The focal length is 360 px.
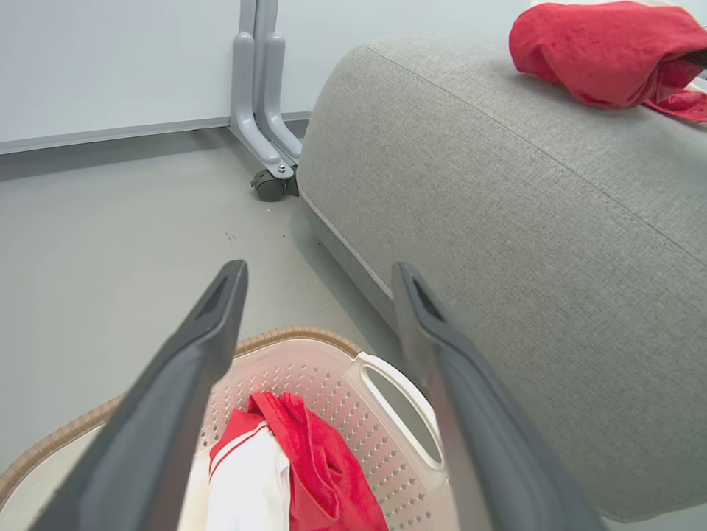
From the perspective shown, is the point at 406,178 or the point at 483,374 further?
the point at 406,178

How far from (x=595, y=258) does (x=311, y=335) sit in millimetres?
226

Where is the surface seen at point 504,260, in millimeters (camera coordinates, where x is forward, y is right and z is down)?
(317, 124, -4)

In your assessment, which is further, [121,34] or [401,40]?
[121,34]

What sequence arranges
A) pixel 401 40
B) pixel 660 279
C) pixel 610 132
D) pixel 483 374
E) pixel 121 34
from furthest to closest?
pixel 121 34
pixel 401 40
pixel 610 132
pixel 660 279
pixel 483 374

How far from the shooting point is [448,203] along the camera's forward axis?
341mm

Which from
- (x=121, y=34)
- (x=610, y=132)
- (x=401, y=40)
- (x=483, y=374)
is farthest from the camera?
(x=121, y=34)

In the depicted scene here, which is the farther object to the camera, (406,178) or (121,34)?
(121,34)

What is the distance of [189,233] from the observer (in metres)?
0.557

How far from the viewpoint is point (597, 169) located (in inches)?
11.45

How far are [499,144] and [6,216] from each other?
0.665m

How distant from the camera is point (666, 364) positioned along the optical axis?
25.8 cm

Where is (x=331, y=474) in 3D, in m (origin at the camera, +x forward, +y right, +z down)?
(0.296, -0.018, 0.171)

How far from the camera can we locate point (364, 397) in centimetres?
32.9

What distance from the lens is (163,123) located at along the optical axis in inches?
24.12

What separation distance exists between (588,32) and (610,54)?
0.027 metres

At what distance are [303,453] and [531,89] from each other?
0.376 m

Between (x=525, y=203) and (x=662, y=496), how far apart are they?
243mm

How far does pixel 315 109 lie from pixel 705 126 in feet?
1.363

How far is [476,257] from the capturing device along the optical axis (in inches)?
13.10

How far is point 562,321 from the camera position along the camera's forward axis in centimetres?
29.5

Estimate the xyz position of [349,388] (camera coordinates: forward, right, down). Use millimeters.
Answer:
(334, -4, 112)

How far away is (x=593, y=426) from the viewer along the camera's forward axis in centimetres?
29.6
